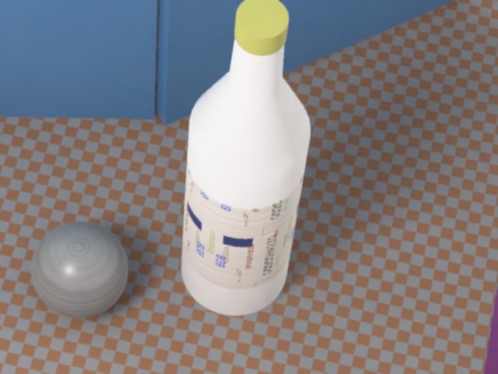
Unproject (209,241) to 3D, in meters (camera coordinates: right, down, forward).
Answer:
(-0.026, 0.036, 1.122)

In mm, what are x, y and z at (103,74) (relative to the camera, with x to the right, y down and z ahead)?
(-105, -81, 1229)

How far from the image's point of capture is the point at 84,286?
3.750ft

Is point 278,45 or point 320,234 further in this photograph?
point 320,234

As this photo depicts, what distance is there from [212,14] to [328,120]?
15.3 centimetres

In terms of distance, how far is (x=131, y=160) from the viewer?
1262 millimetres

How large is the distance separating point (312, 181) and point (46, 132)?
20.2 cm

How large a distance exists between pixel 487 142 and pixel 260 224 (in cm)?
26.9

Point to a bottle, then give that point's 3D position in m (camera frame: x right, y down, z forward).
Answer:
(244,171), at (-0.003, -0.009, 1.038)

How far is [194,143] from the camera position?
1.05 meters

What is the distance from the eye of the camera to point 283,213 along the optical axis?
3.595ft

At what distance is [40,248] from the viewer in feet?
3.80

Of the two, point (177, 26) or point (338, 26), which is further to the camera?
point (338, 26)

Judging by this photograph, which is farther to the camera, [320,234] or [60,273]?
[320,234]

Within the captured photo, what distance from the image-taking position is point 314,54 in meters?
1.31

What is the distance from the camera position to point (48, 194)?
1242 mm

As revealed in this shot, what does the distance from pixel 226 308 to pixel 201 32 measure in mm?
195

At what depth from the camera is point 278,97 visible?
101.6 cm
